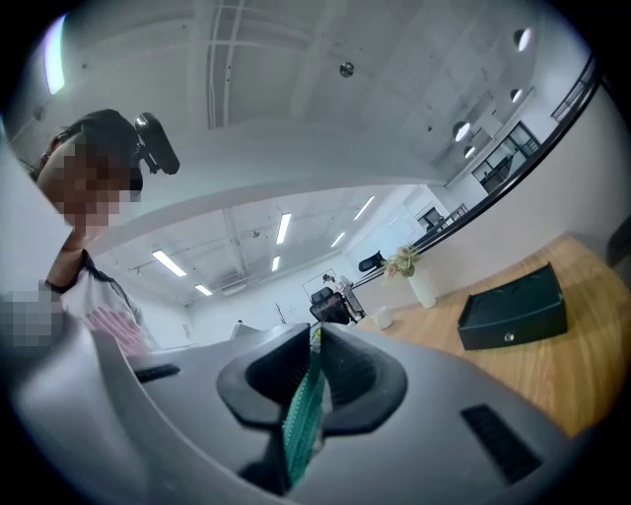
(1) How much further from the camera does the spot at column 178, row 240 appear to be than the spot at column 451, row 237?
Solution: ~2.04m
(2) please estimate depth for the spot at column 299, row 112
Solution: ~1.81m
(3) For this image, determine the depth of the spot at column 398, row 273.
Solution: ~0.62m
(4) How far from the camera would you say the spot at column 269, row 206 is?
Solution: ~3.20m
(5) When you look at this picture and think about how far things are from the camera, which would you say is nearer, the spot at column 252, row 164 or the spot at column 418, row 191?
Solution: the spot at column 252, row 164
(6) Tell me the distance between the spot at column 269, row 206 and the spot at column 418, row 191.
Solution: ~4.42m
